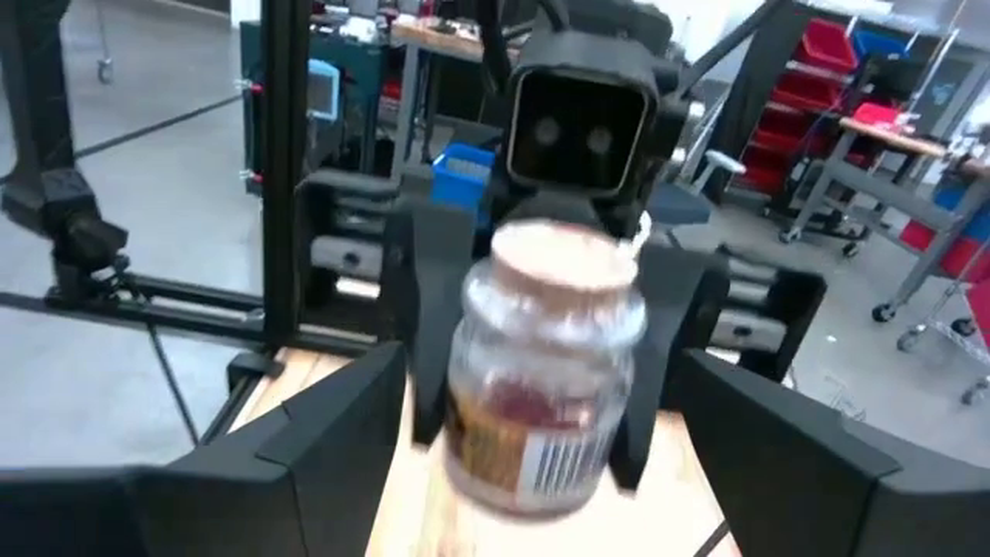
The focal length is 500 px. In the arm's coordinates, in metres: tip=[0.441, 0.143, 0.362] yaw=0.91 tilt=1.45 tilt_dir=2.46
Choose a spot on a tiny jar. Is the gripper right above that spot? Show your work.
Tiny jar: at (551, 327)
Where the gripper would land: (545, 368)
Gap right in the image ≈ -0.004 m
Gap up in the image ≈ -0.012 m (as if seen from straight overhead; perspective puts the point's pixel above the landing spot)
Image right, in the arm's axes = (cos(yaw), sin(yaw)) = (cos(0.91), sin(0.91)) = (0.614, 0.790)
Image up, in the arm's axes = (-sin(yaw), cos(yaw)) = (-0.790, 0.614)
Move = gap right × image right + gap up × image up = -0.004 × (0.614, 0.790) + (-0.012) × (-0.790, 0.614) = (0.007, -0.011) m
Goal = tip + move = (0.441, 0.143) + (0.007, -0.011) = (0.448, 0.132) m
Length of the move = √(0.007² + (-0.011)²) = 0.013 m
Lined up (within 0.02 m)? 0.013 < 0.02, so yes
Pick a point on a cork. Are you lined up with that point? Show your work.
Cork: at (562, 263)
Where the gripper would land: (545, 368)
Gap right in the image ≈ -0.003 m
Gap up in the image ≈ -0.002 m
Image right, in the arm's axes = (cos(yaw), sin(yaw)) = (cos(0.91), sin(0.91)) = (0.614, 0.790)
Image up, in the arm's axes = (-sin(yaw), cos(yaw)) = (-0.790, 0.614)
Move = gap right × image right + gap up × image up = -0.003 × (0.614, 0.790) + (-0.002) × (-0.790, 0.614) = (0.000, -0.004) m
Goal = tip + move = (0.441, 0.143) + (0.000, -0.004) = (0.441, 0.139) m
Length of the move = √(0.000² + (-0.004)²) = 0.004 m
Lined up (within 0.02 m)? 0.004 < 0.02, so yes
